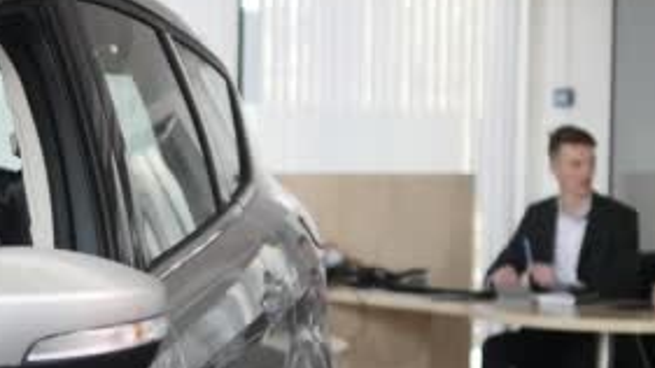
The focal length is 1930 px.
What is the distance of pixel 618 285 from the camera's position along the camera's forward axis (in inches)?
320

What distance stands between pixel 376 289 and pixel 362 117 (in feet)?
8.39

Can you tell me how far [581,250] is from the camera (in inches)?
321

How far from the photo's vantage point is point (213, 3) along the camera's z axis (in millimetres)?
9673

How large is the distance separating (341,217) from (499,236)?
306 centimetres

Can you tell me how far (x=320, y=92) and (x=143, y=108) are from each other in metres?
7.44

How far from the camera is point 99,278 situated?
64.0 inches

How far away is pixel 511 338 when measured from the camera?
816cm

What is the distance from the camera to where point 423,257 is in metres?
8.59

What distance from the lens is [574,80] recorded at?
10.9 metres

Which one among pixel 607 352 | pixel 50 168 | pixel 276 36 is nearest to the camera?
pixel 50 168

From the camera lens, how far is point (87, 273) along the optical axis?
162 cm

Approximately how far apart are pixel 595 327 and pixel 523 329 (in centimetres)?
108

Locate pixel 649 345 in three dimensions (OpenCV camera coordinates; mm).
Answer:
(1400, 707, 8491)

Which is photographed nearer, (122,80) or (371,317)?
(122,80)

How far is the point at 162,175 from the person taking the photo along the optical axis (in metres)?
2.75

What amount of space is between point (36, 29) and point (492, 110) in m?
8.92

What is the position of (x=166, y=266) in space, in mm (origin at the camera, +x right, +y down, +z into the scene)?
(-216, 111, 2578)

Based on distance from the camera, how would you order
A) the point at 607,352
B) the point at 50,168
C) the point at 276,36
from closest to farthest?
the point at 50,168 < the point at 607,352 < the point at 276,36

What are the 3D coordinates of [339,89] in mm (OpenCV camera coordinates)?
(61, -502, 10292)

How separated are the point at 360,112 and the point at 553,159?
2368 mm

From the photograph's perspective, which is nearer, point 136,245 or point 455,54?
point 136,245
